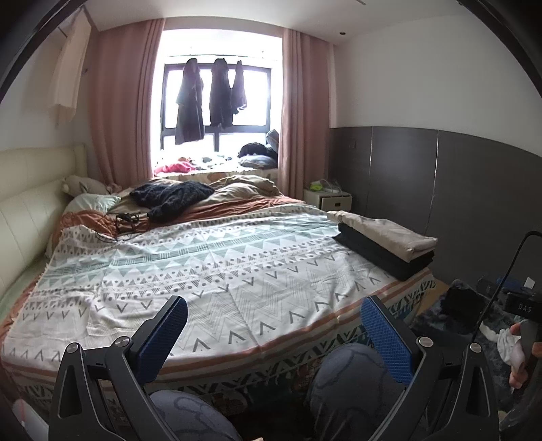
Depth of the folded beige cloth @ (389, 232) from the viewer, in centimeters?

68.9 cm

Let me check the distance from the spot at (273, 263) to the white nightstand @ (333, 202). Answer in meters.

1.448 m

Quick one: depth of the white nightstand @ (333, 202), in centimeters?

198.5 cm

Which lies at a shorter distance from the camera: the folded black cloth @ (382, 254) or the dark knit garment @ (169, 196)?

the folded black cloth

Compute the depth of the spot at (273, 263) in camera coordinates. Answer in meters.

0.742 m

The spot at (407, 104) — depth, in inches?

49.0 in

